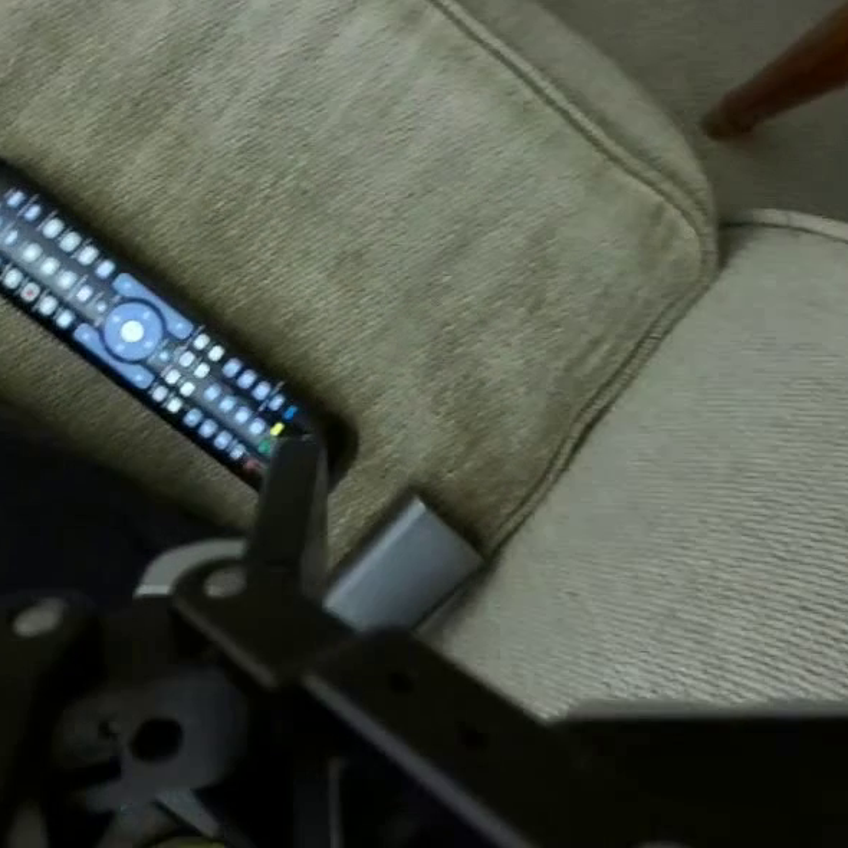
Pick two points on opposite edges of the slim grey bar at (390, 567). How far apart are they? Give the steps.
True size ~ 5.1 cm
Endpoints: (363, 542), (437, 611)
Size in pixels = sqrt((437 - 363)**2 + (611 - 542)**2) = 101 px
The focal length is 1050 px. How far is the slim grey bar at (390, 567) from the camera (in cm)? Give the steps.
Distance = focal length * true size / size in pixels = 1050 * 5.1 / 101 = 53.0 cm
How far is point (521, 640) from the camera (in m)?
0.439
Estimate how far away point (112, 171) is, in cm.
48.5
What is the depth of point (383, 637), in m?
0.098
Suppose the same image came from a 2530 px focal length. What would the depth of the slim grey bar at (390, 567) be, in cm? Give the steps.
Distance = focal length * true size / size in pixels = 2530 * 5.1 / 101 = 127.8 cm
